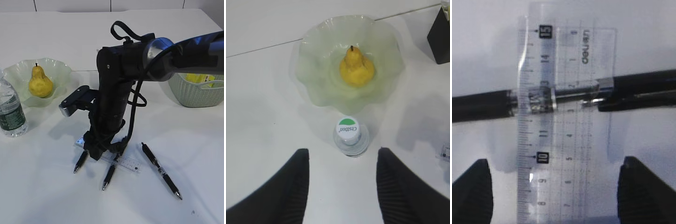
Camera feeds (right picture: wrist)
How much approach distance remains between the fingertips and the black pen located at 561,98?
1.1 centimeters
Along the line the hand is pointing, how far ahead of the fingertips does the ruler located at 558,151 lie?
1.2 centimeters
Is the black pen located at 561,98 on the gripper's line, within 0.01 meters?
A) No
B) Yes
A
